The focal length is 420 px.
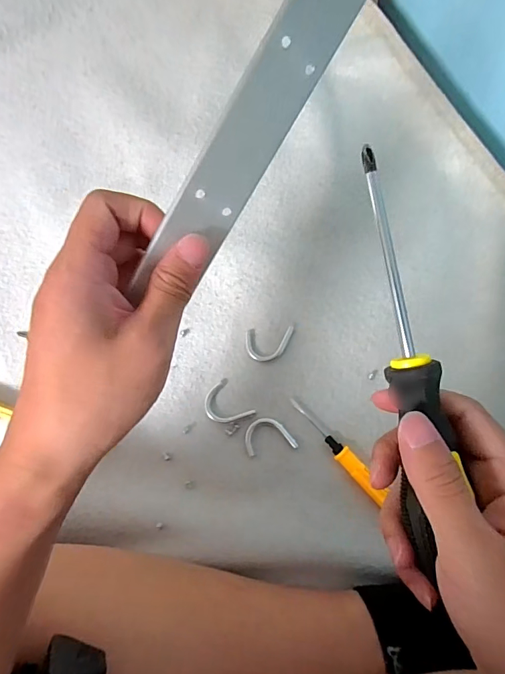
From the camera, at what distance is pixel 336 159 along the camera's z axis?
423mm

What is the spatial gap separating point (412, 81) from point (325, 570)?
457 millimetres

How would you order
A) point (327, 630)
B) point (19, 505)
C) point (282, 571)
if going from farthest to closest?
point (282, 571)
point (327, 630)
point (19, 505)

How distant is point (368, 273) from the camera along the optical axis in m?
0.396

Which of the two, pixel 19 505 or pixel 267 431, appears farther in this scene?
pixel 267 431

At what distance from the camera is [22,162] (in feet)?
1.430

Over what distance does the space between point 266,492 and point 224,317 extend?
6.27 inches

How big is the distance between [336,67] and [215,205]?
0.324m

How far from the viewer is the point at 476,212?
1.291 ft

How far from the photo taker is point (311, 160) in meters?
0.426

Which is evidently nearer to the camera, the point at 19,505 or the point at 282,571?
the point at 19,505

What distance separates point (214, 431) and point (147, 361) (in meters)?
0.204

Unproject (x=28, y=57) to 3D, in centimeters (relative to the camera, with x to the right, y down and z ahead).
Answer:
(-25.4, -31.6, 47.3)

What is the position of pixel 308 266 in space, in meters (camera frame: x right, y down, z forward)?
(0.053, -0.067, 0.396)

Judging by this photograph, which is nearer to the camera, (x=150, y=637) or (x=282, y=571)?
(x=150, y=637)

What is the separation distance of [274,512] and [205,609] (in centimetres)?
8.9

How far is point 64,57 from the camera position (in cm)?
47.2

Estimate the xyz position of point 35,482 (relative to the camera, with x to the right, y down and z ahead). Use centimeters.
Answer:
(-8.8, 5.9, 16.9)

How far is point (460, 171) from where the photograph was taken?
40.3 centimetres

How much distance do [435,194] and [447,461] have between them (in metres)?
0.324

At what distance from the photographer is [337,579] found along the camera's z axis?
0.316 meters

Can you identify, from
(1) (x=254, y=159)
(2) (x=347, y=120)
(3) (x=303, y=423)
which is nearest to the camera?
(1) (x=254, y=159)

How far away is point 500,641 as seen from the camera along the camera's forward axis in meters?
0.142
